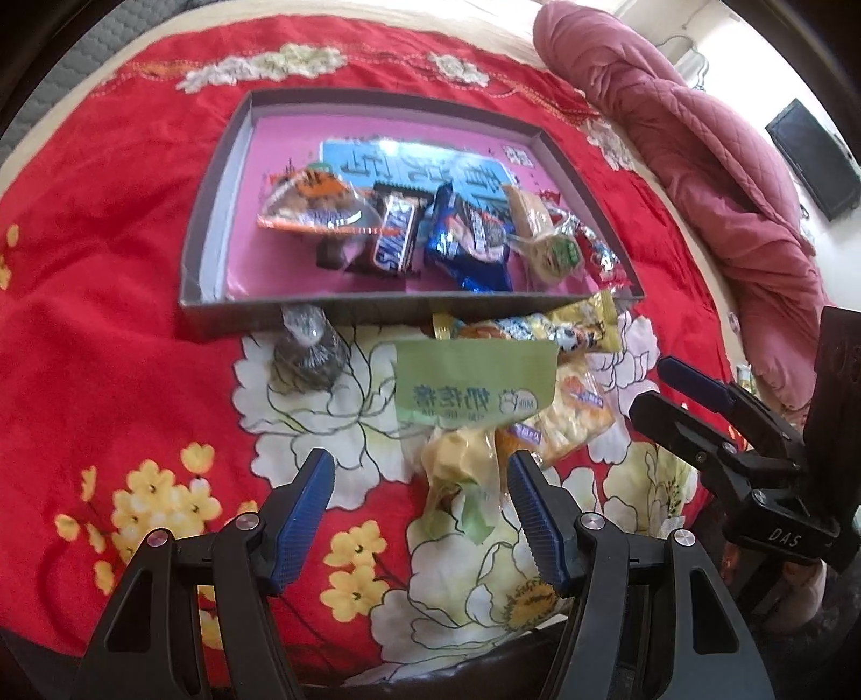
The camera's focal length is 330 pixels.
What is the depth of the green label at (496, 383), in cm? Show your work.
True size ≈ 7.6 cm
Edge pixels: (395, 383), (555, 383)
Apparent size = 555 − 395 = 160 px
Distance from the camera = focal length × true size ÷ apparent size = 330 × 7.6 ÷ 160 = 15.7 cm
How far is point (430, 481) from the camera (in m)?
0.139
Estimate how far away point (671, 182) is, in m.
0.441
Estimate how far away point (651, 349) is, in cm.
23.4
